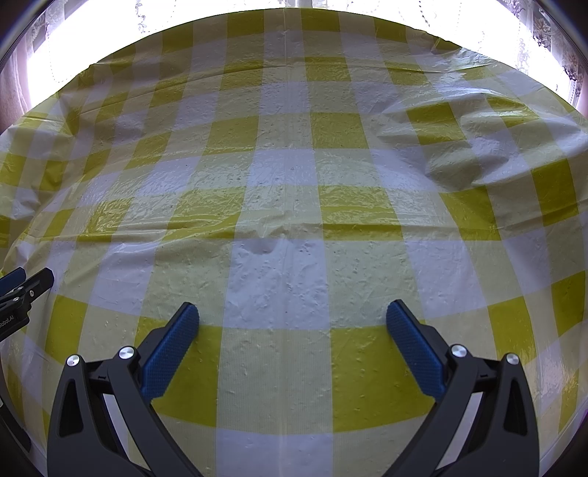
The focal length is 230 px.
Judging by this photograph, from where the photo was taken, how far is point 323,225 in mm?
149

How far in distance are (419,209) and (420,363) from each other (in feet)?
0.419

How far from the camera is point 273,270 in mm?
130

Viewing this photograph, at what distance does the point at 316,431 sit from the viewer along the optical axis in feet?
0.258

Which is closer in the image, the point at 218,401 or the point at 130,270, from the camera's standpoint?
the point at 218,401

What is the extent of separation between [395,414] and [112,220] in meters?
0.255

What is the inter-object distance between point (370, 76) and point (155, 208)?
11.55 inches

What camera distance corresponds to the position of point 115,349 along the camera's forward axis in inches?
3.79

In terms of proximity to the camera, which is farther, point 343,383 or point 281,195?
point 281,195

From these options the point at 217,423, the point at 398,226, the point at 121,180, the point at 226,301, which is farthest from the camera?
the point at 121,180

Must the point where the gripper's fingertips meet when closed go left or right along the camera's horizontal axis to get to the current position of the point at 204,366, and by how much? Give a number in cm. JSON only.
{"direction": "left", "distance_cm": 4.7}

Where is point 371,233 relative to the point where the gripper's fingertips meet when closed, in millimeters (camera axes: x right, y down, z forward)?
(51, -43, 16)

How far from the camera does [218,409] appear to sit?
0.084 m

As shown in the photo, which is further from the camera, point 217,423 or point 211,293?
point 211,293

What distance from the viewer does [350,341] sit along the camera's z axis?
106 mm

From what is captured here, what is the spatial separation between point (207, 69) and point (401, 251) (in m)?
0.338

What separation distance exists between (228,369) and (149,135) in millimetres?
293

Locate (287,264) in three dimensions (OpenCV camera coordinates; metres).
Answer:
(-0.004, 0.013, 0.133)

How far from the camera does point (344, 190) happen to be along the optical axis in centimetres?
17.0

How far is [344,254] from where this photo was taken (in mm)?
136

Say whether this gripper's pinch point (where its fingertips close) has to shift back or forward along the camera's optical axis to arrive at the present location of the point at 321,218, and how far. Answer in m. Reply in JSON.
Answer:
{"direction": "forward", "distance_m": 0.024}

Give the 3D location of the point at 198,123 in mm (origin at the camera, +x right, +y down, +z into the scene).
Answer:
(-115, -145, 229)

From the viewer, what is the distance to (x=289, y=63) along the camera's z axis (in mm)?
235

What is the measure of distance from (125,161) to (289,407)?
31.3 centimetres

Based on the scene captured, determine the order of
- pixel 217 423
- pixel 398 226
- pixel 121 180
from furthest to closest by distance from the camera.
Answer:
1. pixel 121 180
2. pixel 398 226
3. pixel 217 423

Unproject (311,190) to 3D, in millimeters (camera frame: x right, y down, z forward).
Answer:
(14, -40, 171)

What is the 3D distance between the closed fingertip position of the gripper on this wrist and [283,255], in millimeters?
30
